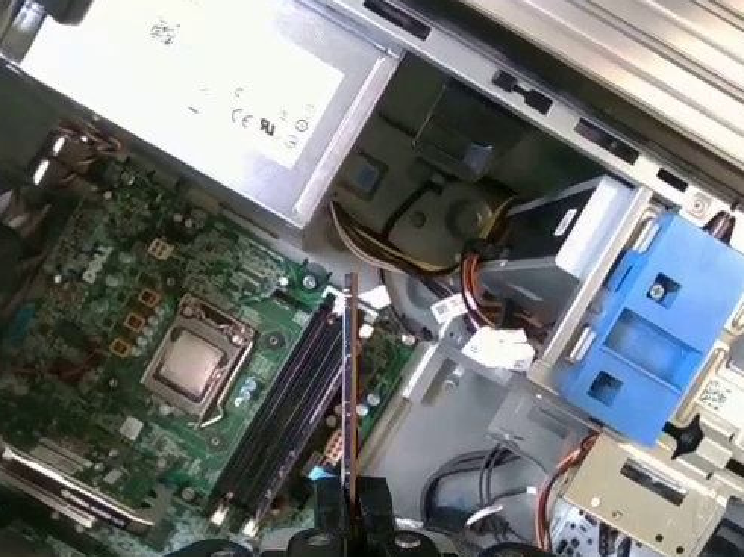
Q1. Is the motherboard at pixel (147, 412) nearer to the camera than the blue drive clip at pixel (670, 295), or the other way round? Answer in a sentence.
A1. Of the blue drive clip at pixel (670, 295) and the motherboard at pixel (147, 412), the lower depth value goes to the blue drive clip.

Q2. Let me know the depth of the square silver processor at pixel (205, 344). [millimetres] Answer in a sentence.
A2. Along the camera's viewing axis, the square silver processor at pixel (205, 344) is 377 mm out.

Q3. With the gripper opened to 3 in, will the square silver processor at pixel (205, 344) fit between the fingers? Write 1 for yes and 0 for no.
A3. 1

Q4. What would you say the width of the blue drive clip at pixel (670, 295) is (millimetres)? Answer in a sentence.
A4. The blue drive clip at pixel (670, 295) measures 45 mm across.

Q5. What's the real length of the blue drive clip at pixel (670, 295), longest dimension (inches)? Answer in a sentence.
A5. A ruler laid along the blue drive clip at pixel (670, 295) would read about 3 in.

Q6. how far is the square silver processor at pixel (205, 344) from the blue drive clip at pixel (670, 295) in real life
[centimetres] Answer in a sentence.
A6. The blue drive clip at pixel (670, 295) and the square silver processor at pixel (205, 344) sit about 25 cm from each other.

